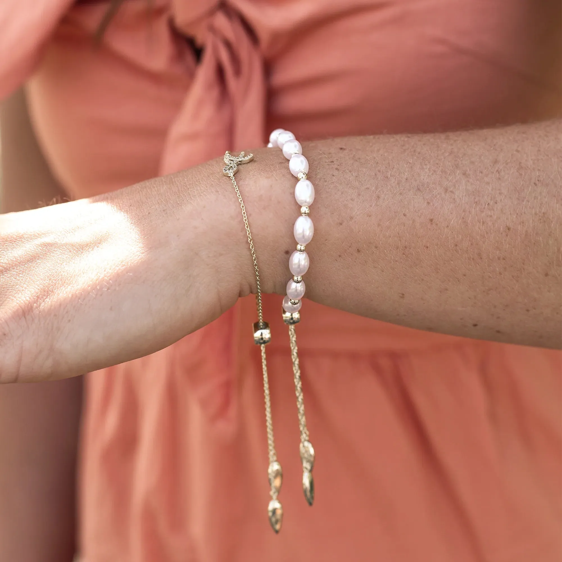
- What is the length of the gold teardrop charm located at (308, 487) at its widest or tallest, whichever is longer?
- 1.1 centimetres.
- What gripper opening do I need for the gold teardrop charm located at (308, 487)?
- 0.4 centimetres.
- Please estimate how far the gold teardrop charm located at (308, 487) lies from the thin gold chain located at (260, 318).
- 5.7 centimetres.
